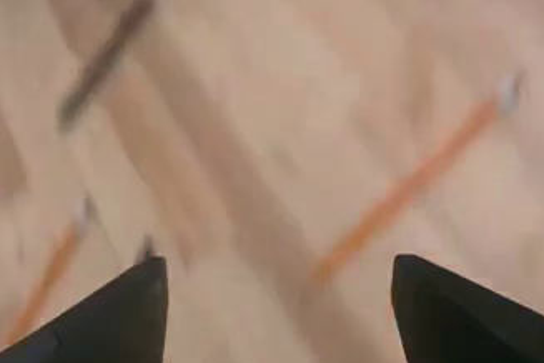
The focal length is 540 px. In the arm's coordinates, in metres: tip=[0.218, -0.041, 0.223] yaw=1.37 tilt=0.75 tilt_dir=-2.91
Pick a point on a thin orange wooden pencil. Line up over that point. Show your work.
Thin orange wooden pencil: pixel (498, 105)
Where the gripper would land: (395, 327)
Gap right in the picture ≈ 0.076 m
Gap up in the picture ≈ 0.135 m
Picture right, in the arm's axes = (cos(yaw), sin(yaw)) = (cos(1.37), sin(1.37)) = (0.199, 0.980)
Picture up, in the arm's axes = (-sin(yaw), cos(yaw)) = (-0.980, 0.199)
Move = gap right × picture right + gap up × picture up = 0.076 × (0.199, 0.980) + 0.135 × (-0.980, 0.199) = (-0.117, 0.101) m
Target = tip + move = (0.218, -0.041) + (-0.117, 0.101) = (0.101, 0.060) m
Length of the move = √((-0.117)² + 0.101²) = 0.155 m
Lined up before the move (within 0.02 m)? 0.155 ≥ 0.02, so no
